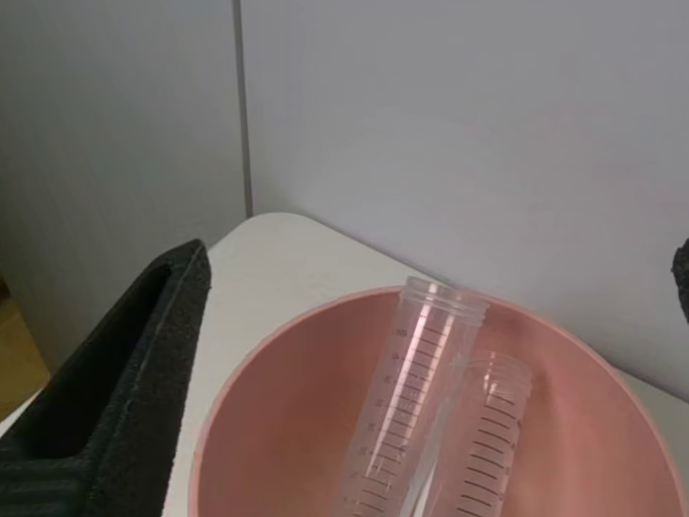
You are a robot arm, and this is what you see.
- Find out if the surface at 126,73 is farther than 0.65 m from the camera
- no
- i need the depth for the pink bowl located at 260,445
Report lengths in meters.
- 0.227 m
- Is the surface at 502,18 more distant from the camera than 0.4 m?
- no
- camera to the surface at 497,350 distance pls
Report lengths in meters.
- 0.243 m
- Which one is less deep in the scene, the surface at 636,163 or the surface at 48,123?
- the surface at 636,163
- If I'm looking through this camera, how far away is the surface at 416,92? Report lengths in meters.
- 0.282 m
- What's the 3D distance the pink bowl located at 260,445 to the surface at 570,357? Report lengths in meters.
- 0.115 m
